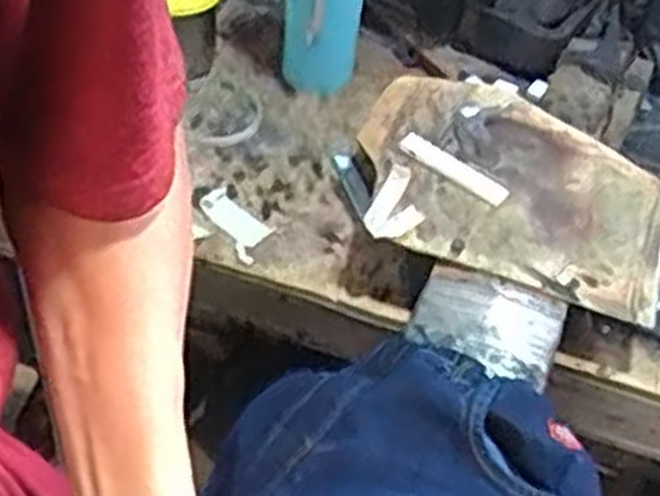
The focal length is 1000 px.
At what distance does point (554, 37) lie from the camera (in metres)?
0.87

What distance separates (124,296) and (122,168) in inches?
2.03

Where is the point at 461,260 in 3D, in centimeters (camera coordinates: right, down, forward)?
(9.1, 0.9, 69.0)

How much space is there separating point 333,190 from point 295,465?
0.970 feet

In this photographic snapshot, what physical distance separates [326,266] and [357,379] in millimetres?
171

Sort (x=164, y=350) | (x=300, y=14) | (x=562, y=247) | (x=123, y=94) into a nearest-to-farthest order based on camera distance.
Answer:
(x=123, y=94) < (x=164, y=350) < (x=562, y=247) < (x=300, y=14)

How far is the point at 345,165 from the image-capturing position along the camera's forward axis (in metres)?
0.82

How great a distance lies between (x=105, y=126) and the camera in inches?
14.80

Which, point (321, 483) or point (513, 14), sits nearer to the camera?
point (321, 483)

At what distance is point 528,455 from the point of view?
21.42 inches

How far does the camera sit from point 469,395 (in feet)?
1.86

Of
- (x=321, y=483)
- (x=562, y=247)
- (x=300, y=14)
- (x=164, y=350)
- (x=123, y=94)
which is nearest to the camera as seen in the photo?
(x=123, y=94)

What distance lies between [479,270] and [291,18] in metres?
0.30

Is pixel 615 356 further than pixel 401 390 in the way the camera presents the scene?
Yes

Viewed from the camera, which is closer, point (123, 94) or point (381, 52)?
point (123, 94)

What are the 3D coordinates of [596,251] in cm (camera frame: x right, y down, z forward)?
(19.0, 0.2, 70.4)

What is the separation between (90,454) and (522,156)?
1.455 ft

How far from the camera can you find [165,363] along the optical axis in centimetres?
40.4

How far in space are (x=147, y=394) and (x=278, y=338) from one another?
15.95 inches

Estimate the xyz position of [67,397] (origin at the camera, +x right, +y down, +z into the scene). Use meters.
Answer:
(-0.106, 0.061, 0.411)

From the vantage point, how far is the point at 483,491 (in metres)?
0.54

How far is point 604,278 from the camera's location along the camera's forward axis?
69.1cm

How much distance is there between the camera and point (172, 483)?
39.1 cm
